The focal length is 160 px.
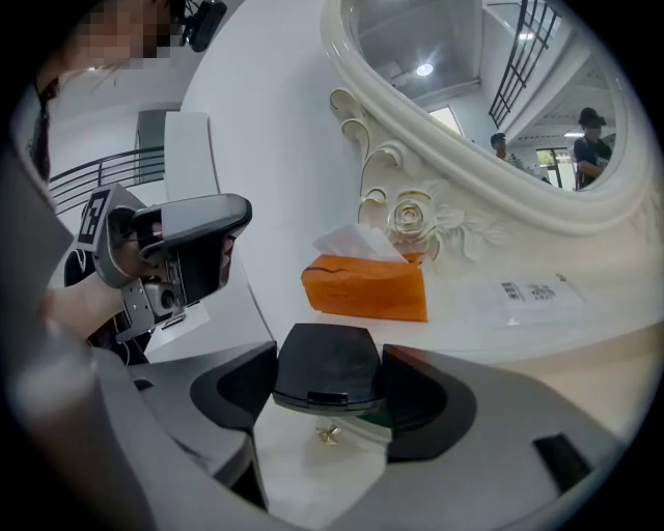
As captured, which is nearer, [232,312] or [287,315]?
[287,315]

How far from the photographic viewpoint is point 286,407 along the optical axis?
0.080 meters

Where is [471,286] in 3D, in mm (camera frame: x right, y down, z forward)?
(173, 29, 157)

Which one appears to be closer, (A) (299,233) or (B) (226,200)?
(B) (226,200)

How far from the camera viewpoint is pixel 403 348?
8.9 cm

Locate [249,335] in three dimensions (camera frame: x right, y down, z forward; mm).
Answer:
(-497, 428, 823)

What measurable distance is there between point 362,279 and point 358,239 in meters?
0.053

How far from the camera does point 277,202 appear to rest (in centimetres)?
39.9

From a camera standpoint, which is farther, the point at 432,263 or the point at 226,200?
the point at 432,263

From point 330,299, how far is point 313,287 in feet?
0.087

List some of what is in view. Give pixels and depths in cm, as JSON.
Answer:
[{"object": "compact", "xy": [327, 367], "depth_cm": 9.2}]

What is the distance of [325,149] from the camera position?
259mm

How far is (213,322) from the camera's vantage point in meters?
0.688

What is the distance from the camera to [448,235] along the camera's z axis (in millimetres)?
174

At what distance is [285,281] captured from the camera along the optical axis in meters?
0.519

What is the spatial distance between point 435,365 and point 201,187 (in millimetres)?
963

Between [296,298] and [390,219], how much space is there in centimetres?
41.7

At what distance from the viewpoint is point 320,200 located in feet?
1.027
